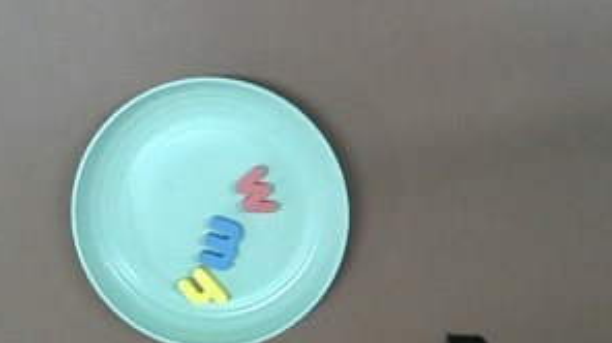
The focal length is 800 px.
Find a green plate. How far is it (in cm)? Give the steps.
Pixel: (154, 191)
Edges: (71, 213), (350, 213)
Apparent span = 350 - 71 = 279 px
True span ≈ 20.0 cm
Depth = focal length · true span / apparent span = 800 · 20.0 / 279 = 57.3 cm
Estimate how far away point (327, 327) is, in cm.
60.1
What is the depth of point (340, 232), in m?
0.573
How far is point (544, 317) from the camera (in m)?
0.595
